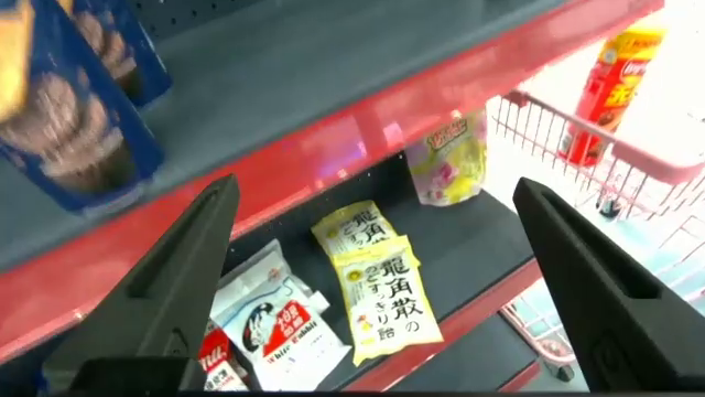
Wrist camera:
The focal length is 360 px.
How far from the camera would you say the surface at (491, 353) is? 86.7 centimeters.
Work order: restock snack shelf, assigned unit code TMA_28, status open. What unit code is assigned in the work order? TMA_28
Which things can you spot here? Several snack packets on dark shelves with red edges, a shopping basket or cart, a red and yellow bottle-like container, and two black gripper fingers.
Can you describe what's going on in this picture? A black two-fingered gripper is pointed at a store-style shelf holding packaged snacks, with a pinkish-red wire cart off to the right.
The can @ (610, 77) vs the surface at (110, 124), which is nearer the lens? The surface at (110, 124).
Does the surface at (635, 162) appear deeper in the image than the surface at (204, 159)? Yes.
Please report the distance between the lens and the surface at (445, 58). 25.3 centimeters.
